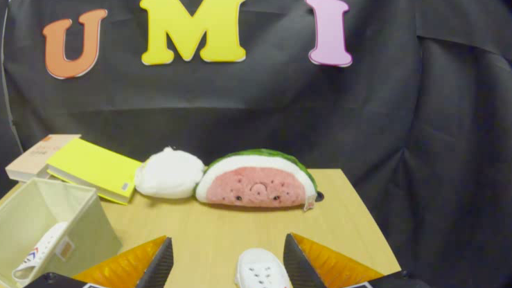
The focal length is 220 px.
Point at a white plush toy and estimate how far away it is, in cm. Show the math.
Location: (171, 171)
Endpoints: (140, 166), (198, 183)
Apparent size = sqrt((198 - 140)**2 + (183 - 166)**2) = 60 px
True size ~ 15.4 cm
Distance = focal length * true size / apparent size = 220 * 15.4 / 60 = 56.5 cm
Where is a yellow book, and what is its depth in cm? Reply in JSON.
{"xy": [88, 165], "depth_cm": 53.1}
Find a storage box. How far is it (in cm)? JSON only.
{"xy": [51, 202], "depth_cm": 36.1}
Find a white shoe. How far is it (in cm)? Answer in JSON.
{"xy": [260, 275], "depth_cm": 28.3}
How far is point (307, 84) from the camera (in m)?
0.68
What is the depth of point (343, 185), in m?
0.63
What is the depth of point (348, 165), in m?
0.80
